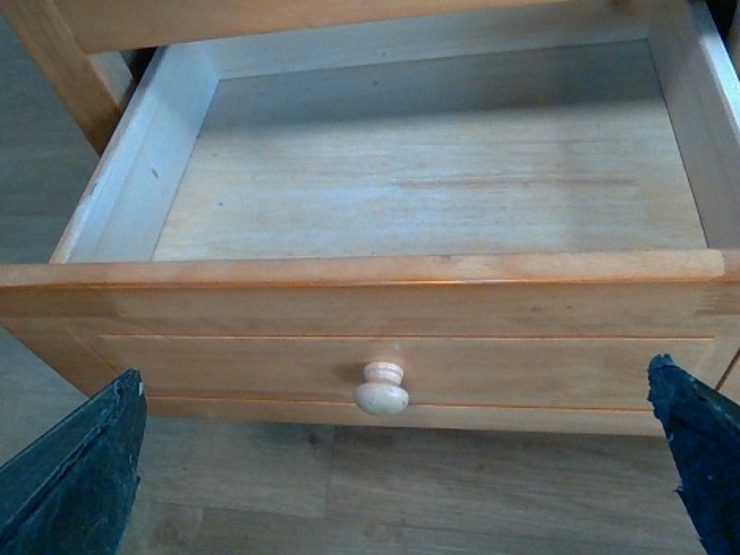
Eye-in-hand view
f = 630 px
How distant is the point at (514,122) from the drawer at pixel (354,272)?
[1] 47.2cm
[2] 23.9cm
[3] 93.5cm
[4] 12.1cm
2
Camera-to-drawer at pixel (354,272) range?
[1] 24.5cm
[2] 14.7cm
1
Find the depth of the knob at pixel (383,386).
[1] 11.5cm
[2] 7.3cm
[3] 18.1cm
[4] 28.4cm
4
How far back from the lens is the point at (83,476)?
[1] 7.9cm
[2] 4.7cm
1
